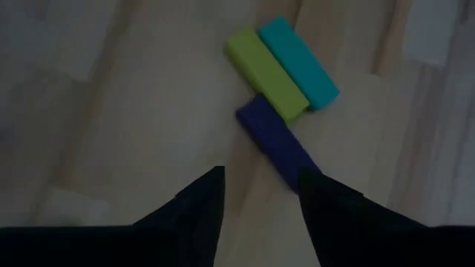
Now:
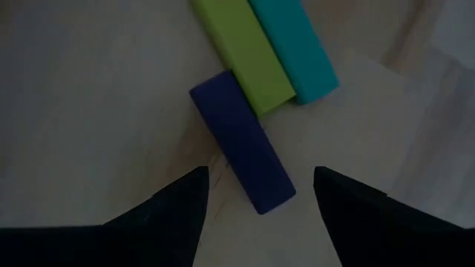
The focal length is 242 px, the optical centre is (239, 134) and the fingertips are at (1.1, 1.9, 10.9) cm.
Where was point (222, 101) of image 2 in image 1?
[259, 115]
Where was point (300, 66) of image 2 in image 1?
[309, 83]
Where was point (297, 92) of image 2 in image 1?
[310, 101]
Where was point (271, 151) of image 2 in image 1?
[300, 146]
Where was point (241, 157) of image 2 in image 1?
[279, 153]
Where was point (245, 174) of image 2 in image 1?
[283, 165]
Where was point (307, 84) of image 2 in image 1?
[316, 94]
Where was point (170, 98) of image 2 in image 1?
[220, 119]
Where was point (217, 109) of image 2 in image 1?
[257, 121]
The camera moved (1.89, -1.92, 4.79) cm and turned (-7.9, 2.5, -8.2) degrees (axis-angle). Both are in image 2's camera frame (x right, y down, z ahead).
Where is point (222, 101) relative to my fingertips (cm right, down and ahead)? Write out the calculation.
Match in image 1: (259, 115)
Lens distortion: small
With the camera's turn undone = (259, 115) rotated by (7.9, -2.5, 8.2) degrees = (254, 83)
Disparity in x = 254 - 222 = 32 px
Pixels from centre = 254 - 239 = 15 px
Depth = (focal length × move right - pixels from centre × move ahead) / disparity = (242 × 1.89 - 15 × 4.79) / 32 = (457.38 - 71.85) / 32 = 385.53 / 32 = 12.0 cm
Right of the camera = (x - centre x) × depth / focal length = (222 - 239) × 12.0 / 242 = -0.8 cm
Down from the camera = (y - centre y) × depth / focal length = (101 - 134) × 12.0 / 242 = -1.6 cm
Offset = (right, down, depth) - fingertips = (-0.8, -1.6, 12.0) - (1.1, 1.9, 10.9) = (-1.9, -3.5, 1.1) cm
If I closed now, would that point be between the fingertips? no
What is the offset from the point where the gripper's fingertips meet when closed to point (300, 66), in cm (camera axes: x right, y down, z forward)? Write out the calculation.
Match in image 1: (309, 83)
Lens distortion: small, but the point shifts too little to triangulate reliably
Depth ≈ 12.7 cm
Right of the camera = (x - centre x) × depth / focal length = (300 - 239) × 12.7 / 242 = 3.2 cm
Down from the camera = (y - centre y) × depth / focal length = (66 - 134) × 12.7 / 242 = -3.6 cm
Offset = (right, down, depth) - fingertips = (3.2, -3.6, 12.7) - (1.1, 1.9, 10.9) = (2.1, -5.5, 1.8) cm
If I closed now, would that point be between the fingertips? no
